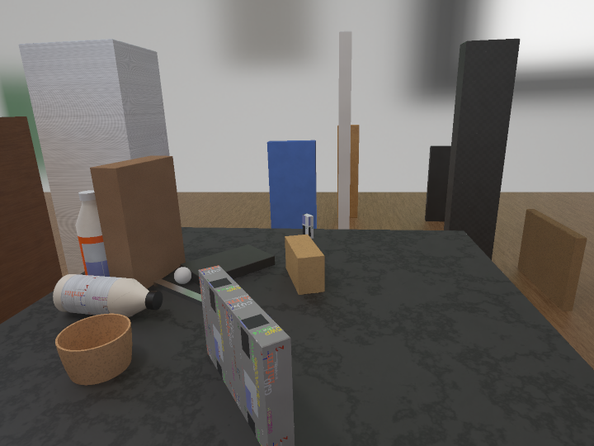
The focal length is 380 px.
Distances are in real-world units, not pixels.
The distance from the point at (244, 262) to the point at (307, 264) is 17 centimeters.
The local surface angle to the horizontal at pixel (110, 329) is 84 deg.
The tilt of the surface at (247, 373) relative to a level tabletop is 90 deg.
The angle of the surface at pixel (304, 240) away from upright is 90 deg.
